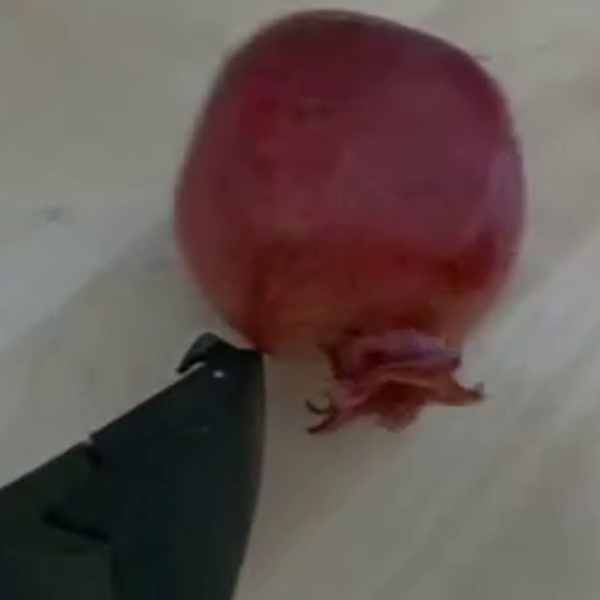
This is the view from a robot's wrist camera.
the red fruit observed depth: 3.7 inches
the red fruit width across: 1.8 inches
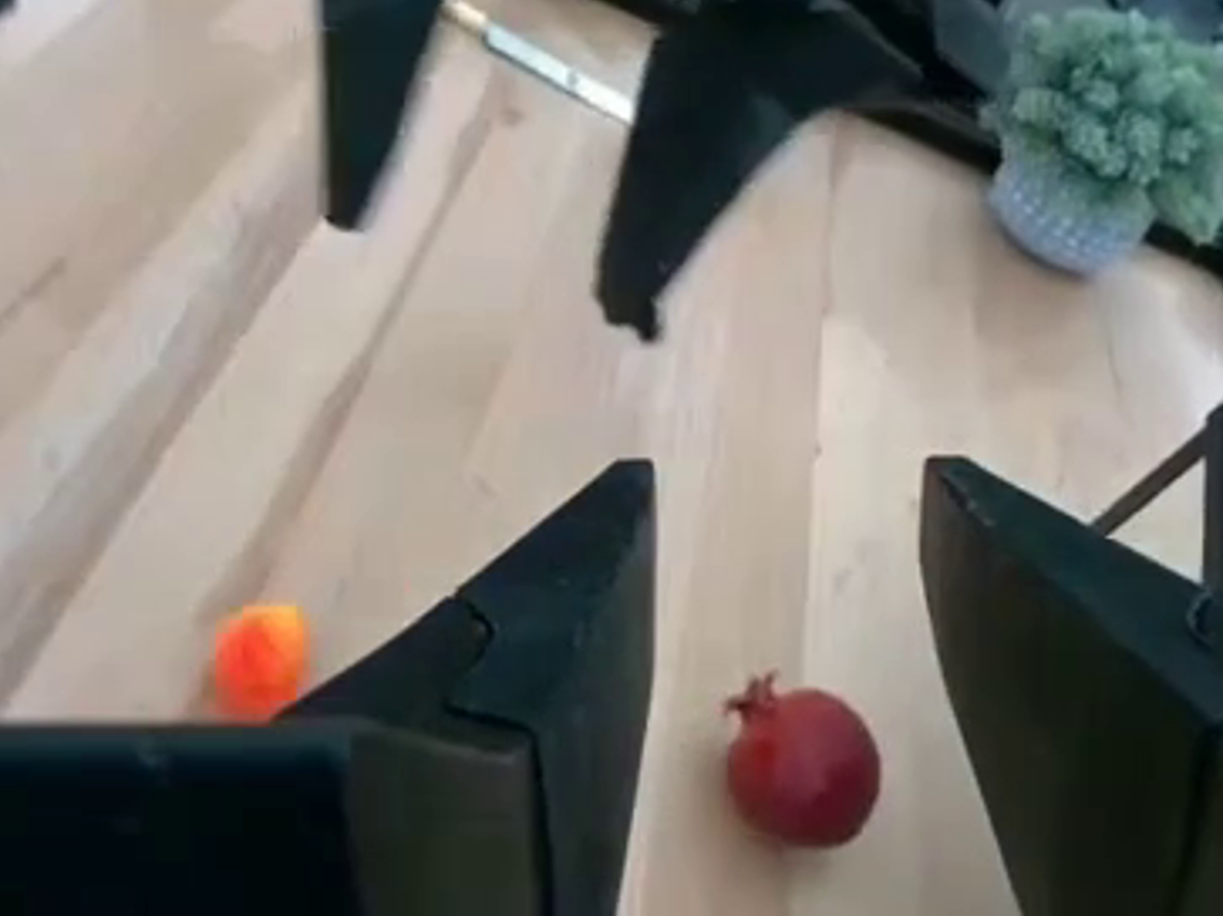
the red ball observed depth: 13.1 inches
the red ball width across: 1.9 inches
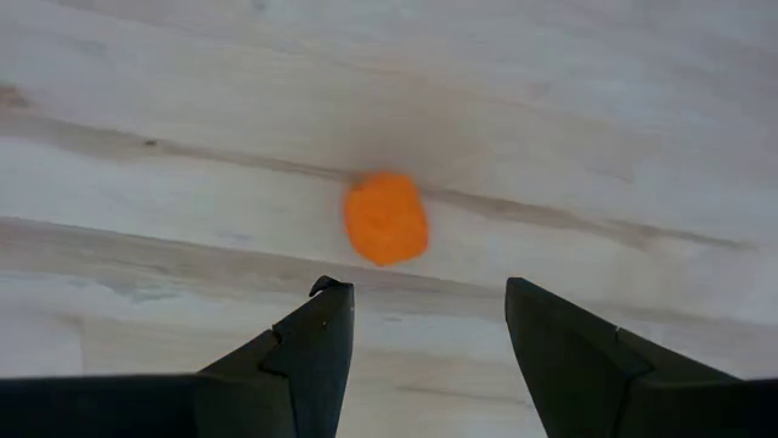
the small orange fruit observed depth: 6.7 inches
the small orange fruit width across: 1.4 inches
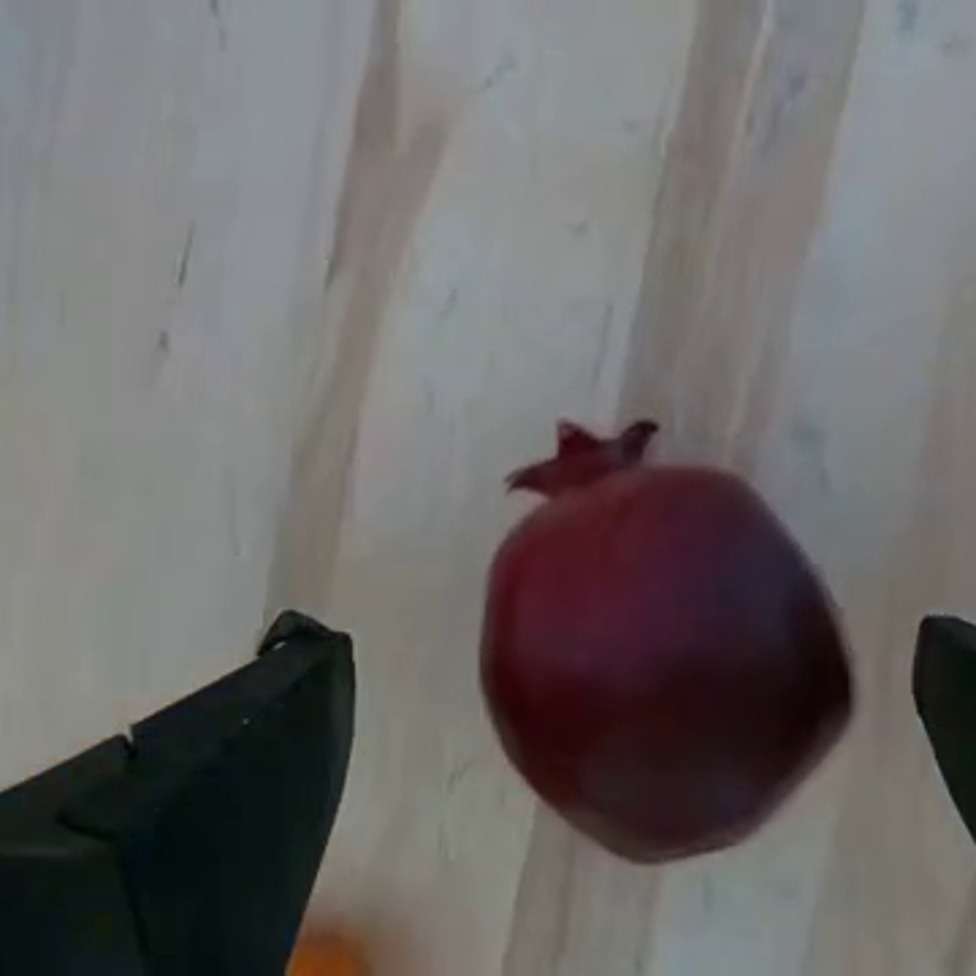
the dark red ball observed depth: 3.5 inches
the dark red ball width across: 1.7 inches
